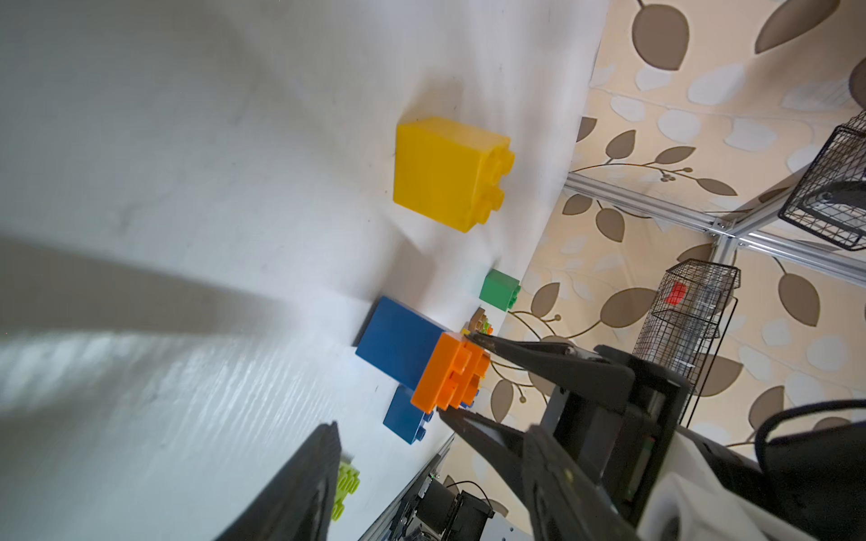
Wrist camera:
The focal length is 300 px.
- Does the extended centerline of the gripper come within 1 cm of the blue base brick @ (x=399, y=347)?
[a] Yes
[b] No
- b
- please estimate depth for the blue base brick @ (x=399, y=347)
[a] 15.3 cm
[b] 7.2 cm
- a
